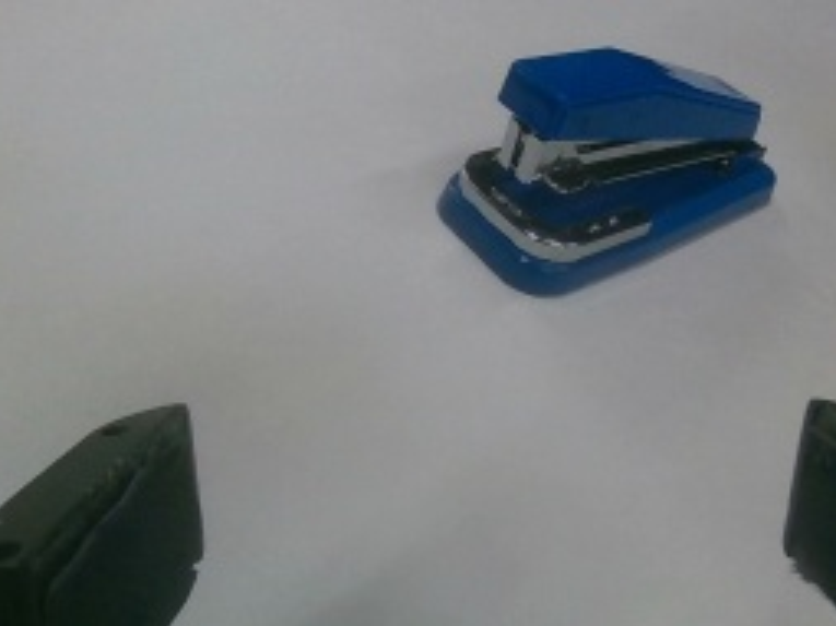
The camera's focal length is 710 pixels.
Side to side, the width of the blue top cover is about 25 millimetres.
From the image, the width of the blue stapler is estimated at 70 millimetres.
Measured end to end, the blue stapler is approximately 107 millimetres.
